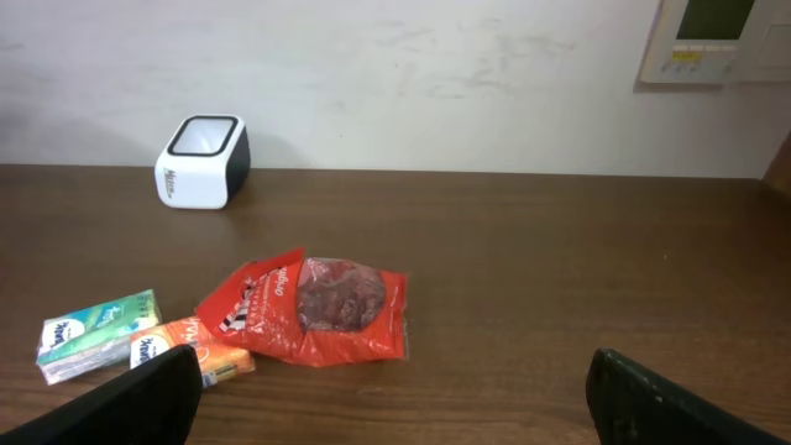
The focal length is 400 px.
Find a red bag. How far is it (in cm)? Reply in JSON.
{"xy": [309, 308], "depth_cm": 30.9}
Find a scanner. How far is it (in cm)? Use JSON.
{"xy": [202, 161], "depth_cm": 48.8}
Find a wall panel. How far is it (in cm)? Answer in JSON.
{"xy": [716, 36], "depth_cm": 51.4}
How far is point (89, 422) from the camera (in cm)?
6.2
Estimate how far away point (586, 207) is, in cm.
53.3
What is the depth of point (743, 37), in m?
0.514
